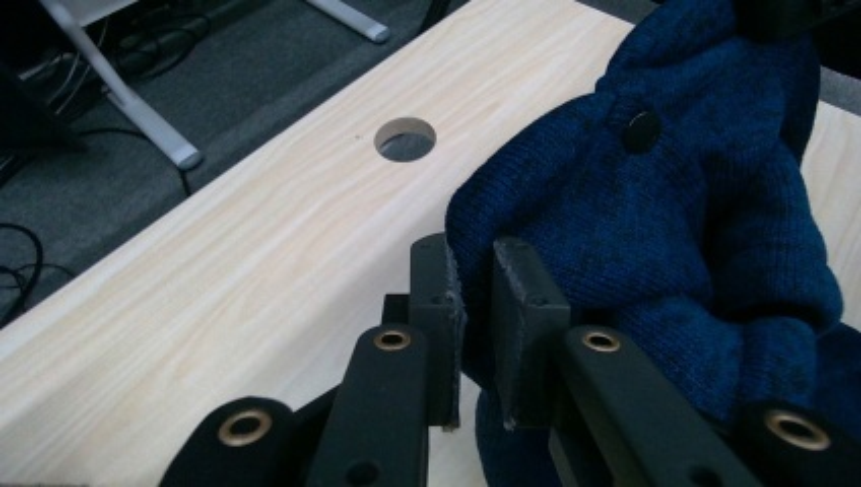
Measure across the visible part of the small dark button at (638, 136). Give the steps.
True size ≈ 1.3 cm
Edges: (626, 149), (656, 119)
Apparent size = √((656 - 626)² + (149 - 119)²) = 42 px
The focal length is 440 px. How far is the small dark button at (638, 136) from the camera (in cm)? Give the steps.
Depth = focal length · true size / apparent size = 440 · 1.3 / 42 = 13.6 cm
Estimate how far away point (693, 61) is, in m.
0.14
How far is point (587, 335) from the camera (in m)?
0.07
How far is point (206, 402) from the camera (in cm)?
25.7
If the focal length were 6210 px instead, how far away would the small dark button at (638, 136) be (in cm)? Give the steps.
Depth = focal length · true size / apparent size = 6210 · 1.3 / 42 = 192.2 cm
